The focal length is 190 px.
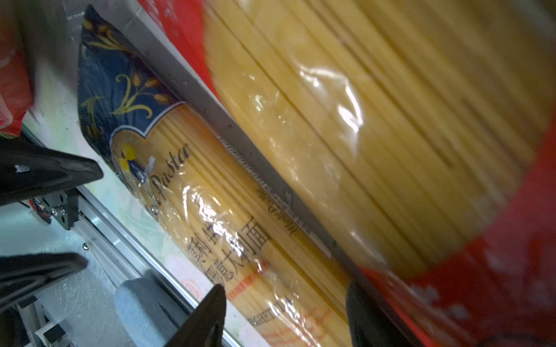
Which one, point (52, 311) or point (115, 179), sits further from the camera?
point (52, 311)

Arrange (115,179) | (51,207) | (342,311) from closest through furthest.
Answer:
(342,311), (115,179), (51,207)

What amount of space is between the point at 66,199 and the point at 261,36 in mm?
289

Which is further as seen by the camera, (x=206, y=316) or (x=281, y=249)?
(x=281, y=249)

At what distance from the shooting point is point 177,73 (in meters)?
0.123

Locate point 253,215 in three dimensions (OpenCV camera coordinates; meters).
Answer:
(-0.013, 0.015, 0.091)

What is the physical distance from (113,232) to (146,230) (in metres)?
0.065

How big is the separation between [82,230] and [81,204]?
41mm

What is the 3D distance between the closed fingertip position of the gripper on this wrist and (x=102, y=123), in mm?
121

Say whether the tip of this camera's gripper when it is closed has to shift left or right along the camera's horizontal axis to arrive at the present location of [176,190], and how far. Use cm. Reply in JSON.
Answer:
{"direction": "left", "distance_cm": 5.1}

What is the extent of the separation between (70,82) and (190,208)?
18.1 centimetres

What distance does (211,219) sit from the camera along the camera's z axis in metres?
0.094

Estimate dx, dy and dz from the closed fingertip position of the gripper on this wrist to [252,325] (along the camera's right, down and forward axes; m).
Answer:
(-0.015, 0.022, 0.011)

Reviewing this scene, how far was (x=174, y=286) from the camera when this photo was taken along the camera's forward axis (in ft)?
0.672

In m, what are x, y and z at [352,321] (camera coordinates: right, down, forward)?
(0.031, 0.059, 0.088)

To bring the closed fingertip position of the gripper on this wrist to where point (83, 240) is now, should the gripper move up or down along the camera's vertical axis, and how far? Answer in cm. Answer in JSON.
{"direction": "down", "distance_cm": 2.1}

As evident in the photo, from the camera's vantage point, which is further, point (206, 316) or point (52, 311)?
point (52, 311)

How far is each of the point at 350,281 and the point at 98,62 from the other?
0.164 metres

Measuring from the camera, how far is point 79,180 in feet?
0.345

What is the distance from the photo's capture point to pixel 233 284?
0.320 ft

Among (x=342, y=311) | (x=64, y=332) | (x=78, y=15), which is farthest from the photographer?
(x=64, y=332)

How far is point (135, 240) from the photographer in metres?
0.209

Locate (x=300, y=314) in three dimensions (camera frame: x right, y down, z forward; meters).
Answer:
(0.008, 0.058, 0.091)

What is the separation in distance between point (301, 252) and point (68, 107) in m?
0.245

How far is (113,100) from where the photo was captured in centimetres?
9.9

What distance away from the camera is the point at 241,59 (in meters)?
0.068

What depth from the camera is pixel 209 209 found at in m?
0.094
